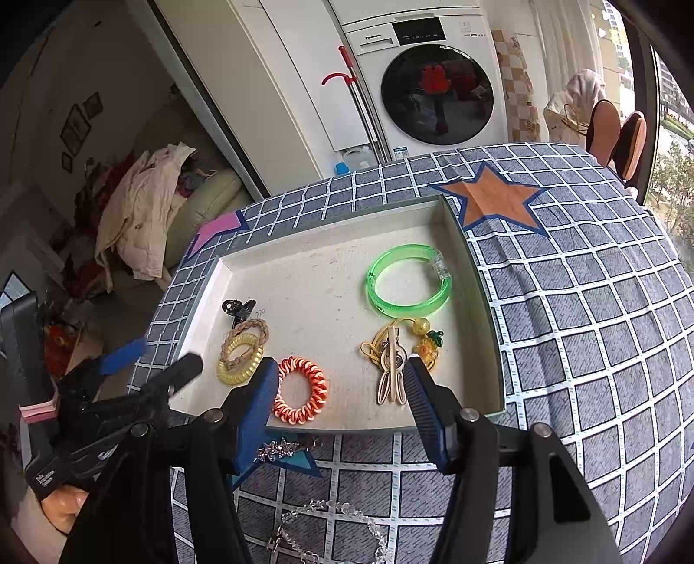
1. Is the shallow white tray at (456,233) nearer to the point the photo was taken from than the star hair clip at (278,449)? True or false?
false
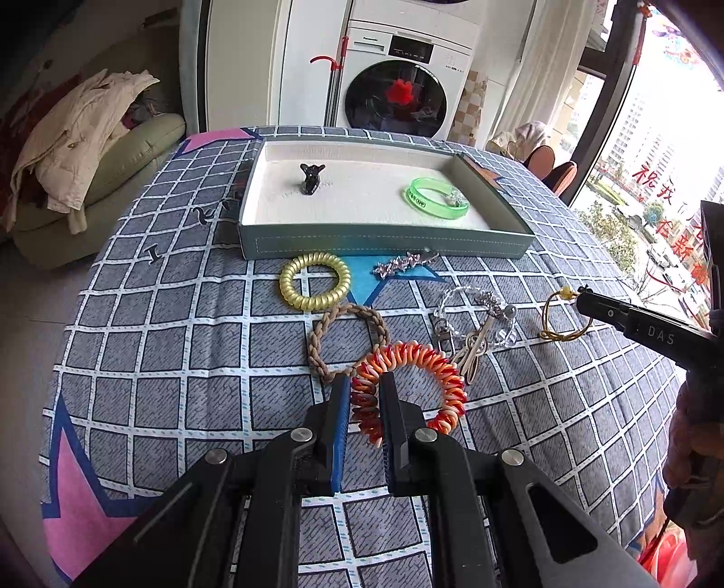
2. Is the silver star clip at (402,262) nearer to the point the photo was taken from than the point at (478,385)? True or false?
false
